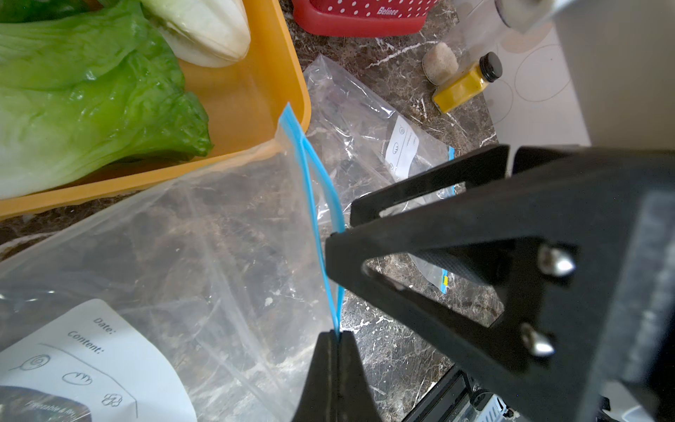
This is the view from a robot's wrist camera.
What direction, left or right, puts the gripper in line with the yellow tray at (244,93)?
Left, as far as I can tell.
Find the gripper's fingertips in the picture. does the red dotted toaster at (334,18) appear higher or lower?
In the picture, the red dotted toaster at (334,18) appears higher than the gripper's fingertips.
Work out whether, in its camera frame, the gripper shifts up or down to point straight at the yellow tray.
Up, as the camera sees it.
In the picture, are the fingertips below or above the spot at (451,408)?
In the picture, the fingertips are above the spot at (451,408).
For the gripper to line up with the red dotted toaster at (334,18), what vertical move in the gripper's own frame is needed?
A correction of 0.163 m up.
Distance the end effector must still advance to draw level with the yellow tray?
About 0.250 m along the axis.
